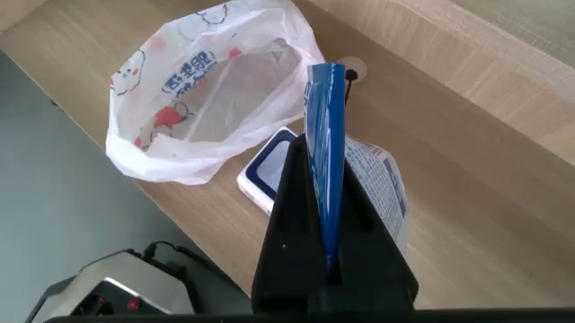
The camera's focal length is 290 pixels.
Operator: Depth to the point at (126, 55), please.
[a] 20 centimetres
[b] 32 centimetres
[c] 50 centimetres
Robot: [c] 50 centimetres
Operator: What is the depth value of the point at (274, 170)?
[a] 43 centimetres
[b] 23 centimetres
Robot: [a] 43 centimetres
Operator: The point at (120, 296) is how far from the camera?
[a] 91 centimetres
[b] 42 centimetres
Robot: [a] 91 centimetres
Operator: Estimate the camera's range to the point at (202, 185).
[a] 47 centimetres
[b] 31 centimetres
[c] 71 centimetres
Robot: [a] 47 centimetres
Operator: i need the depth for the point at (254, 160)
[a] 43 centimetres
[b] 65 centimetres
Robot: [a] 43 centimetres
